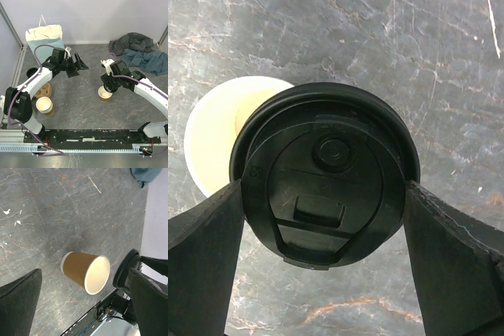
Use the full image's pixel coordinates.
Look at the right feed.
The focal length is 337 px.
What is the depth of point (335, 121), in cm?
13.3
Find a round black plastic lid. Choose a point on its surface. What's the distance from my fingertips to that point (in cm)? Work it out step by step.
Where the fingertips would meet: at (323, 188), depth ≈ 15.0 cm
Round black plastic lid: at (323, 173), depth ≈ 13.9 cm
Forward = object depth − fingertip depth = 13.9 − 15.0 = -1.1 cm
Right of the fingertips ≈ 0.0 cm
Down from the fingertips ≈ -0.7 cm
Total distance = √(forward² + right² + down²) = √((-1.1)² + 0.0² + (-0.7)²) = 1.3 cm
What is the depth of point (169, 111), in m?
0.281
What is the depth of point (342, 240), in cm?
15.3
